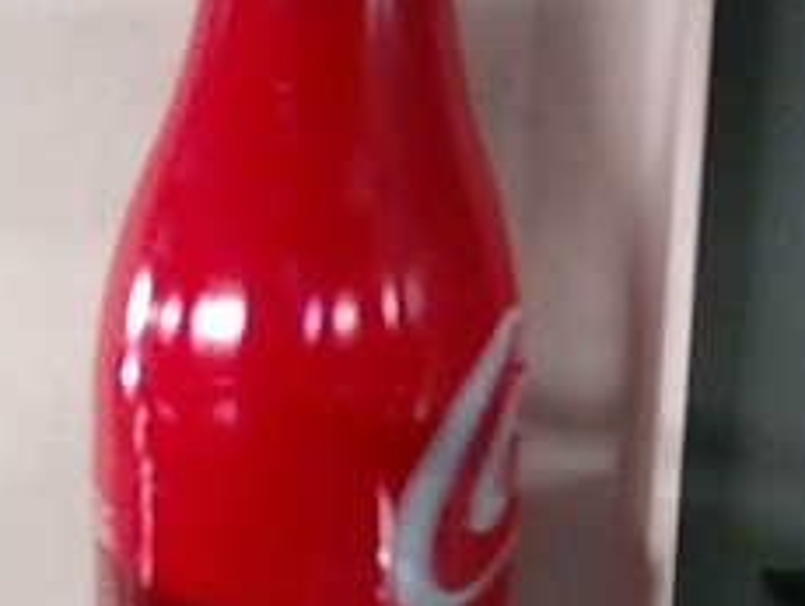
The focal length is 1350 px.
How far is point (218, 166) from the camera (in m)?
0.15
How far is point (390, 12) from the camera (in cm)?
15.0
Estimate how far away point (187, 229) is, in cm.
14.9
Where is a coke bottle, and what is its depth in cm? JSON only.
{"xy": [306, 450], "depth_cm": 14.4}
